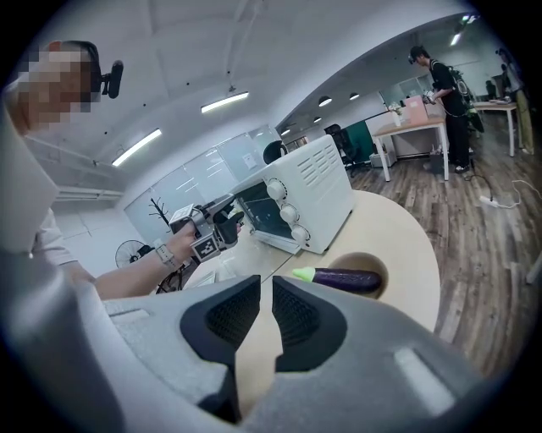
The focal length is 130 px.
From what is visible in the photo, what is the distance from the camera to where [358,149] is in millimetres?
2367

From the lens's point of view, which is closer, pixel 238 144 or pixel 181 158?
pixel 181 158

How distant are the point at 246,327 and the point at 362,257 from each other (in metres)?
0.238

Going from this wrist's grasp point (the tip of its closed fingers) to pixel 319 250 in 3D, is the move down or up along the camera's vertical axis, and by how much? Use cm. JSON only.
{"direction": "down", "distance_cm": 4.3}

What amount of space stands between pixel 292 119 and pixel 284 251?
15.646 feet

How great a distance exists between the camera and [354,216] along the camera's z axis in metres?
0.378

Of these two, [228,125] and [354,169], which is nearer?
[354,169]

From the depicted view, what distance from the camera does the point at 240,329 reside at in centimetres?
7.7

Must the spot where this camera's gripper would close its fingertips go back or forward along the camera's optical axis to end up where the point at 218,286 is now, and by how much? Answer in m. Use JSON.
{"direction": "back", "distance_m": 0.028}

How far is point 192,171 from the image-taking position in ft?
10.695

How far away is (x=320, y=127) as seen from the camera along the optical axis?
3825mm

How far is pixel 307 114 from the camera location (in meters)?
3.719

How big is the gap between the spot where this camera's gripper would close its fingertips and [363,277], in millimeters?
188

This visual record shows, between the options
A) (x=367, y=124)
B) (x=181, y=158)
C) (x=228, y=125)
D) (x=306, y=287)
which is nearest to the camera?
(x=306, y=287)

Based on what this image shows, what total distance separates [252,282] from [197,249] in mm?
212

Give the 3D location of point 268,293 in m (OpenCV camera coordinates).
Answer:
(0.005, 0.212, 0.304)

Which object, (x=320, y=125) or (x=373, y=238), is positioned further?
(x=320, y=125)

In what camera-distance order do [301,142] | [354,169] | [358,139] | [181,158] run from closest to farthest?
[358,139], [354,169], [181,158], [301,142]

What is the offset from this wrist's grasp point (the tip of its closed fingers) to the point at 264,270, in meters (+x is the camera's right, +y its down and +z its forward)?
(-0.001, 0.133, 0.287)

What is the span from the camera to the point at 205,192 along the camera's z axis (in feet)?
11.282

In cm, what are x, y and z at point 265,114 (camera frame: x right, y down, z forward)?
(-5.3, -356.0, 394.9)

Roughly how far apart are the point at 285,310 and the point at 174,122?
170.39 inches

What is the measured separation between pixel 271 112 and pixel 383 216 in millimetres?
4782

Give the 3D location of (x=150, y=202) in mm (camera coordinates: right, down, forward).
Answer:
(-3236, -289, 2815)

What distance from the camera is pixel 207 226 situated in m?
0.281

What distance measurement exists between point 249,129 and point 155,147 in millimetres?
2939

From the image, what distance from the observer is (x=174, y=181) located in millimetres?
3061
